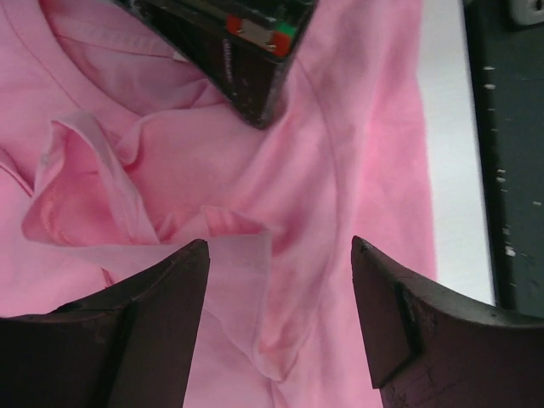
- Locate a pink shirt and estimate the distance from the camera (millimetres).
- (255, 280), 197 mm
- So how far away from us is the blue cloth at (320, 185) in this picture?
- Not visible.
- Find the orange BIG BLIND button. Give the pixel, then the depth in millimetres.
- No orange BIG BLIND button in this image.
